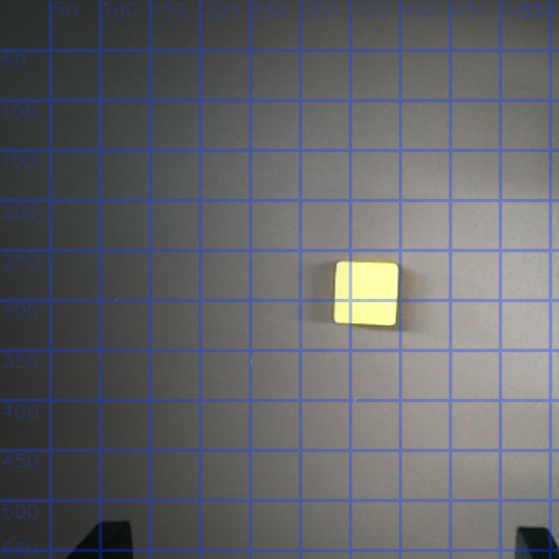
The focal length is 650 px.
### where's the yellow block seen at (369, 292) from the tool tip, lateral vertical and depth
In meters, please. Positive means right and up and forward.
+0.011, +0.029, +0.365

